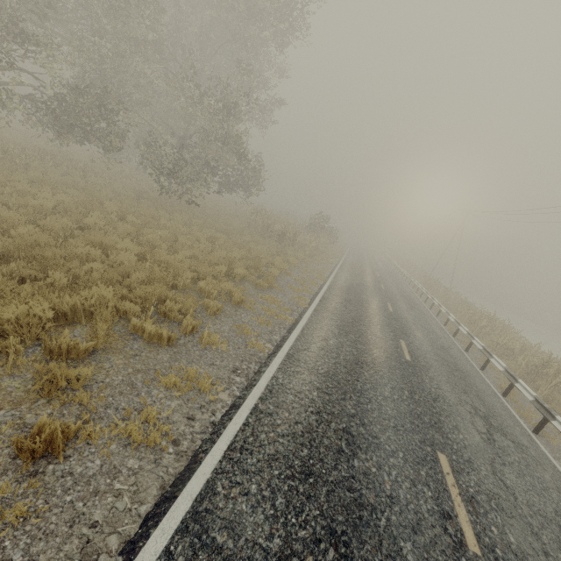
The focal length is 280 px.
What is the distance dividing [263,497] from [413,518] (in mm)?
2189

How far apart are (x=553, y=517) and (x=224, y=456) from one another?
6126mm

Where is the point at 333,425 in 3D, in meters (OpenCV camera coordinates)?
(0.95, 2.60, 5.03)

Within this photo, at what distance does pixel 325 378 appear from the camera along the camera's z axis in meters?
6.40

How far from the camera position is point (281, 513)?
3314 millimetres

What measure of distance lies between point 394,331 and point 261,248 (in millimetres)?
8551

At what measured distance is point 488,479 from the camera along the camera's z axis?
5.26 meters

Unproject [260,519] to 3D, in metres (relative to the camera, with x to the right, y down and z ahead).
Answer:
(-0.22, 2.70, 3.17)

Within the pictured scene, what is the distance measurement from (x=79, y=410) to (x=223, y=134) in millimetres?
16725

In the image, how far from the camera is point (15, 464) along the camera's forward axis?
9.66ft

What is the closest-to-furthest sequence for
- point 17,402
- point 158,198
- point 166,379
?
point 17,402
point 166,379
point 158,198

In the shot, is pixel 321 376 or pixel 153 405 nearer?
pixel 153 405

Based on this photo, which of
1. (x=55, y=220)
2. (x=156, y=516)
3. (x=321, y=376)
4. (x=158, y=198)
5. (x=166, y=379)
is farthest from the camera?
(x=158, y=198)

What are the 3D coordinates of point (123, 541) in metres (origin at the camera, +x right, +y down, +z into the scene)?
(-1.51, 2.50, 2.69)

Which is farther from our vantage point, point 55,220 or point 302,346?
point 55,220

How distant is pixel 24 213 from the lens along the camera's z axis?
8.09 m

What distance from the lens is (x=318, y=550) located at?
3.09 m

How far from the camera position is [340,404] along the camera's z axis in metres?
5.68

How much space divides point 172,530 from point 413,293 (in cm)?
2594

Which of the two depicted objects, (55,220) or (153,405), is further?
(55,220)

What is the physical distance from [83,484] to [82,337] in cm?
269

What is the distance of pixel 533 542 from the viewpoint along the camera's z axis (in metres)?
4.32
